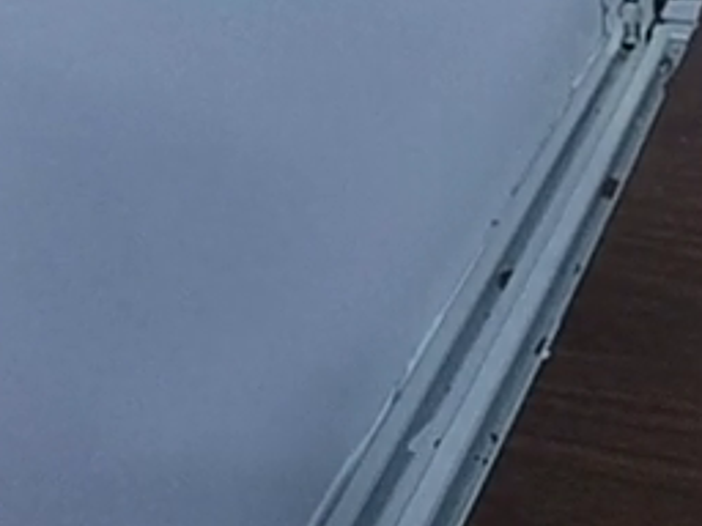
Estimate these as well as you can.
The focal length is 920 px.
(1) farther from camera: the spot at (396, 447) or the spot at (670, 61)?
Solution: the spot at (670, 61)
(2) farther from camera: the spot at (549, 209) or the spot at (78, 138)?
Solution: the spot at (549, 209)
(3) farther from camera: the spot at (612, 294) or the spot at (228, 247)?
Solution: the spot at (612, 294)
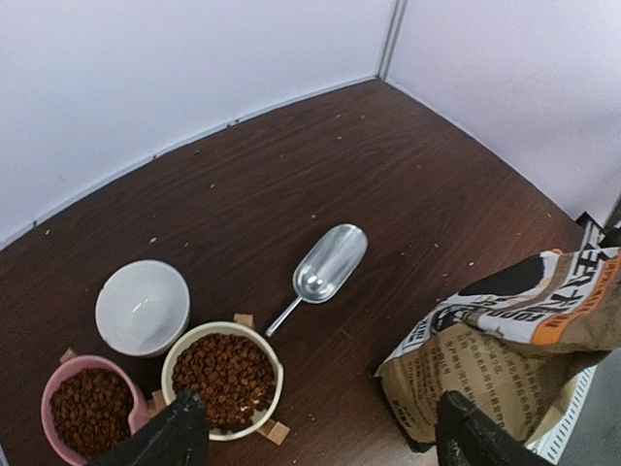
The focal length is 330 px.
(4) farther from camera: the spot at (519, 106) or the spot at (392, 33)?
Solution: the spot at (392, 33)
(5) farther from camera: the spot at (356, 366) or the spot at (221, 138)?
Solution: the spot at (221, 138)
